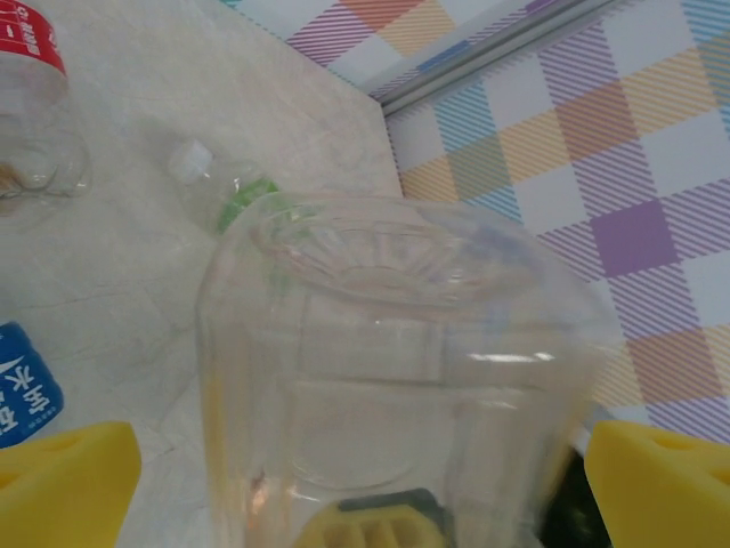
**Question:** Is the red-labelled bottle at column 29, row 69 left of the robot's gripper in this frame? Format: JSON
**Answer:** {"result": true}

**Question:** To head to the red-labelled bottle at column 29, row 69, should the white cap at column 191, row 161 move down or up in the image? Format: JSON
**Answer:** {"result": "up"}

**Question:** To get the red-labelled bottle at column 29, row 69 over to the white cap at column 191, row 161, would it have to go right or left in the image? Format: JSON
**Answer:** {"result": "right"}

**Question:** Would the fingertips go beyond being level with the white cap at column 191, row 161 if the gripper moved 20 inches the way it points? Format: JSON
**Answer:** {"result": true}

